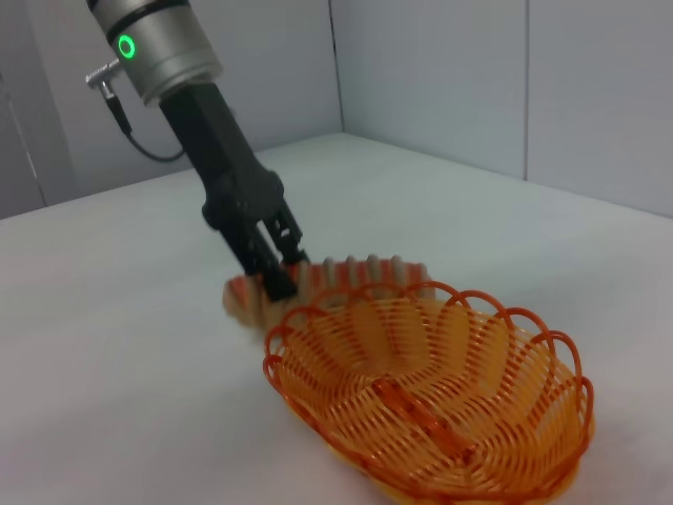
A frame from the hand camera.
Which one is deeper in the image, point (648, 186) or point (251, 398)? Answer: Point (648, 186).
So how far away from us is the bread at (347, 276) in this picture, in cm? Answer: Roughly 42.2 centimeters.
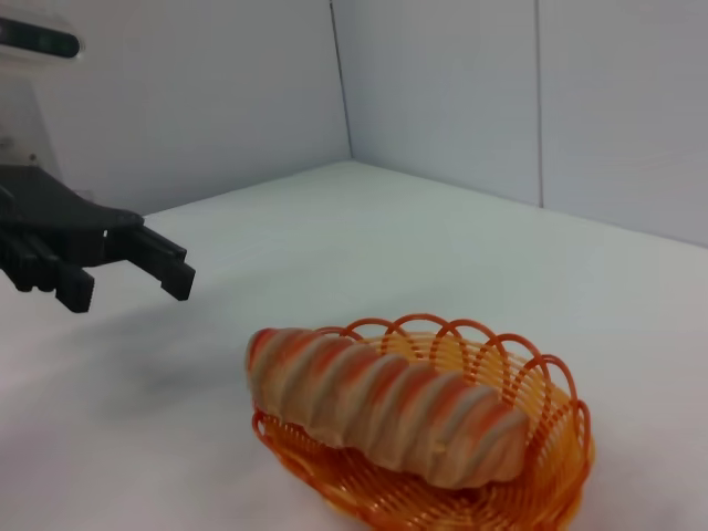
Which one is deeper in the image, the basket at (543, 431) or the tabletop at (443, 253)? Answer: The tabletop.
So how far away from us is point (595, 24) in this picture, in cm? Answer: Roughly 56.7 centimeters.
